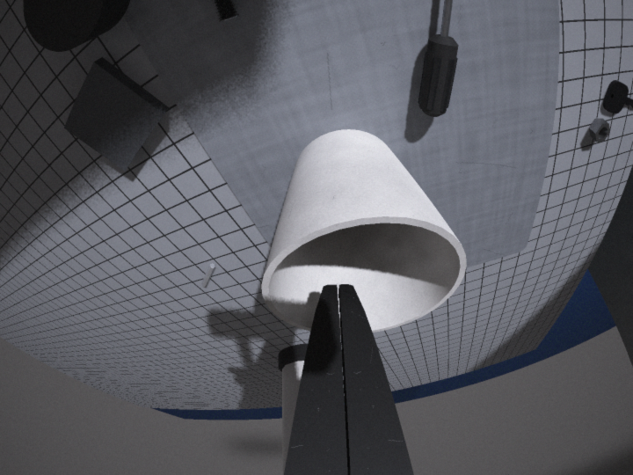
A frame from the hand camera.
- fingertip-to-key located at column 616, row 97 lateral offset: right 20.8 cm
- the nut located at column 596, row 128 left or right of hand: right
- the driver bit located at column 208, row 274 lateral side vs the fingertips: left
- fingertips → the cup located at column 365, row 254: 5.5 cm
- fingertip plane to the screwdriver located at column 439, row 69: 6.5 cm
- the tile located at column 113, row 113 depth along approach from the jaw tips: 6.7 cm
